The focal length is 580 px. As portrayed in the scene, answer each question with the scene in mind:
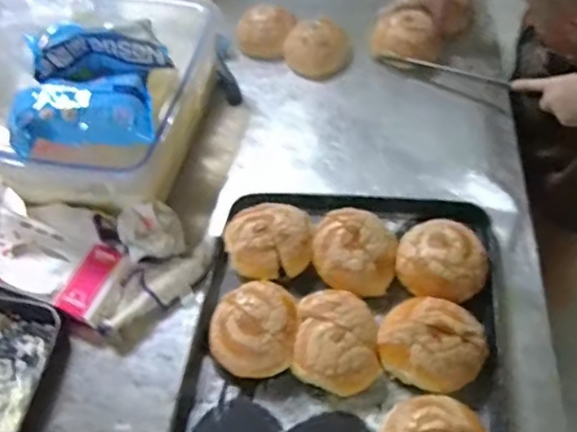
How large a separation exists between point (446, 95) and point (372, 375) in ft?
1.701

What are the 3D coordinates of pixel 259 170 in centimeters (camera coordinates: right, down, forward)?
(-4.9, -7.8, 98.8)

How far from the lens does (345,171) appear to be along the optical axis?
97.1cm

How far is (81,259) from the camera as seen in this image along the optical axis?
85.3 centimetres

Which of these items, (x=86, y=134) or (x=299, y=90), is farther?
(x=299, y=90)

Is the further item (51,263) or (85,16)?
(85,16)

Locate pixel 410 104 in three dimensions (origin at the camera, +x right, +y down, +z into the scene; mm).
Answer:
(212, -193, 1000)

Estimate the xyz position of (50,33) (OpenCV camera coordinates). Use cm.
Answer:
(-34.4, -26.5, 83.3)

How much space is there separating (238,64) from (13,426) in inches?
28.18

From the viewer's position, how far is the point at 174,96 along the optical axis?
880 millimetres

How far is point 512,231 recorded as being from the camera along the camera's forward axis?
842 mm

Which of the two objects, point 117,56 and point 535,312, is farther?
point 117,56

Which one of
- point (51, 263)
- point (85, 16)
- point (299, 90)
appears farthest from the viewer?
point (299, 90)

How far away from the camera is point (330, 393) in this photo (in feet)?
2.388

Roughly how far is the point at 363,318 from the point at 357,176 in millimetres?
306

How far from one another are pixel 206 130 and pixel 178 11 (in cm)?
21.4

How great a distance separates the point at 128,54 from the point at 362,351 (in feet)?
1.794

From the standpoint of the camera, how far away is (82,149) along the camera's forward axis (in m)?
0.807

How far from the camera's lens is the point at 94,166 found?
830 millimetres

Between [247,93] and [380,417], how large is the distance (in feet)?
2.083

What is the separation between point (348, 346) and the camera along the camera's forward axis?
71.2cm

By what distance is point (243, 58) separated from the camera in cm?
110.8

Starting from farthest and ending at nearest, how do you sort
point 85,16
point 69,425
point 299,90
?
point 299,90, point 85,16, point 69,425
